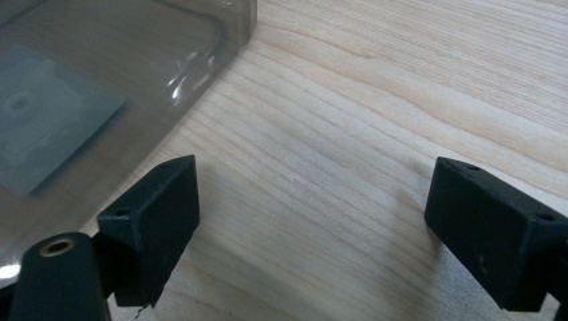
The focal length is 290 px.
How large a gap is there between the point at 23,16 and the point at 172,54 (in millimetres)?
86

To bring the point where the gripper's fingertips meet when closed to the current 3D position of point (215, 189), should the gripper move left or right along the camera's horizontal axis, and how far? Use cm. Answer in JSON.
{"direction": "left", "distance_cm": 3.4}

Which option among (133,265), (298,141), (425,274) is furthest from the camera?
(298,141)

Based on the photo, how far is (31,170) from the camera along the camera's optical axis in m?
0.109

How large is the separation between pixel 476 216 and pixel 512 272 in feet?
0.046

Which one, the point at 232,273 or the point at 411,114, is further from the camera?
the point at 411,114

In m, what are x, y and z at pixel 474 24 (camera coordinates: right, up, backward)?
(0.098, 0.069, -0.147)

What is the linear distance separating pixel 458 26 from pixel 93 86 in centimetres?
17.8

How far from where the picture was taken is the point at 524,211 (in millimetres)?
60

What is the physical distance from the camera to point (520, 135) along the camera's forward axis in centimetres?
11.6

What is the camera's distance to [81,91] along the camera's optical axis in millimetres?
127

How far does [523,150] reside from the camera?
113 millimetres

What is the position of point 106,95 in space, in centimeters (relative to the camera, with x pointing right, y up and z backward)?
(-7.7, 2.8, -12.6)

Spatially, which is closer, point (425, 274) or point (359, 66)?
point (425, 274)

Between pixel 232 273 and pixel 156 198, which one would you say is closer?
pixel 156 198

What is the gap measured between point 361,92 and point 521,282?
87mm

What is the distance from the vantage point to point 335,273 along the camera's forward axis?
3.63 inches

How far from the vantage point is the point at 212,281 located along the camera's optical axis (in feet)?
0.299

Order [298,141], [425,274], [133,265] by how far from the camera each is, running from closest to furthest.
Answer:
[133,265] < [425,274] < [298,141]

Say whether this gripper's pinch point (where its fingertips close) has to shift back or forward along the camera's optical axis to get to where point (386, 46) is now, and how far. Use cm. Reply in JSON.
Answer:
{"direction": "forward", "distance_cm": 2.8}

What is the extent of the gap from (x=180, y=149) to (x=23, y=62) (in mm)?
94

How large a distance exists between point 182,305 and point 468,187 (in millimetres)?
87

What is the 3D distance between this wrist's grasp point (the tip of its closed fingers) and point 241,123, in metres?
0.034

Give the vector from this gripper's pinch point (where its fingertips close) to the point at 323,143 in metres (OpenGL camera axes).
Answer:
(0.007, 0.013, -0.002)

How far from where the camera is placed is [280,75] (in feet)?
0.431

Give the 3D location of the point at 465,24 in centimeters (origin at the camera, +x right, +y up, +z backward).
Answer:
(9.3, 6.9, -14.7)

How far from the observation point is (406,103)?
0.124m
